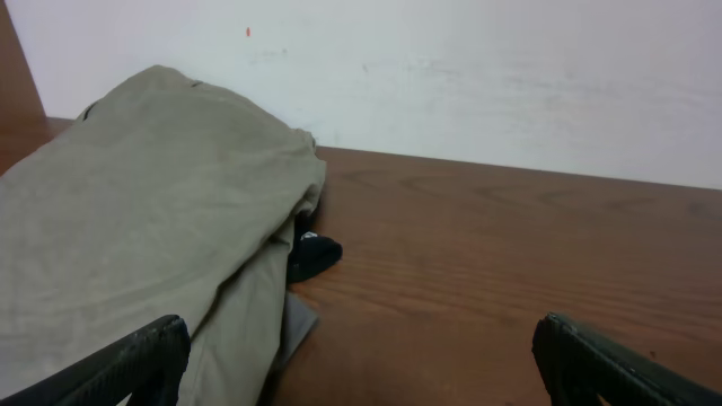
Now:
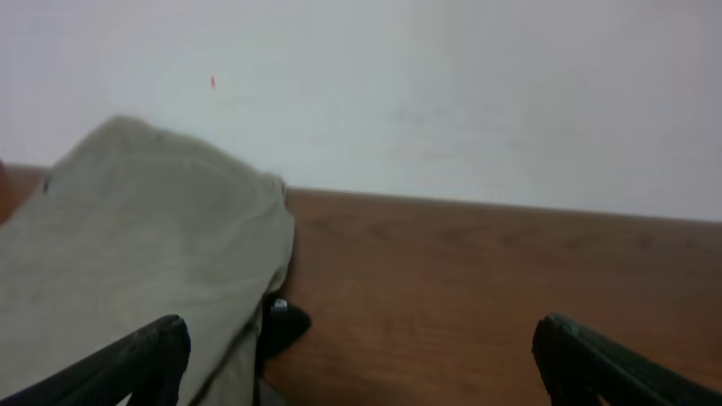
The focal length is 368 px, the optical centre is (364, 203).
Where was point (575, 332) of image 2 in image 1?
on the gripper
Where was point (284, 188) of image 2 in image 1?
[314, 143]
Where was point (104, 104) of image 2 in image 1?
[142, 56]
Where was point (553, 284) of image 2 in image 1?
[597, 238]
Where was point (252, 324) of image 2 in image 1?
[282, 237]
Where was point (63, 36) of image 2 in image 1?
out of view
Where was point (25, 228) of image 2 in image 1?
[65, 143]
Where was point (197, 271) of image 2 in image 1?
[230, 181]
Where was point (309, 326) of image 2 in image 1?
[340, 257]
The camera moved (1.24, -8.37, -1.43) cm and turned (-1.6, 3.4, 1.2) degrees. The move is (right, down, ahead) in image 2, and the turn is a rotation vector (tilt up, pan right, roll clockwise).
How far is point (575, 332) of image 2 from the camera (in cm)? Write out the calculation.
Match in image 1: it moves with the camera, so can't triangulate
Depth ≈ 7.9 cm
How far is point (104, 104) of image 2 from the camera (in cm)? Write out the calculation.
Match in image 1: (142, 56)
Lens distortion: small
Corrected for the turn = (142, 56) rotated by (1.6, -3.4, -1.2) degrees = (105, 43)
Disparity in y = 43 − 104 = -61 px
Pixels from centre = 43 − 203 = -160 px
Depth = (focal length × move down − pixels from centre × move ahead) / disparity = (368 × (-8.37) − (-160) × (-1.43)) / (-61) = (-3080.16 − 228.8) / (-61) = -3308.96 / (-61) = 54.2 cm
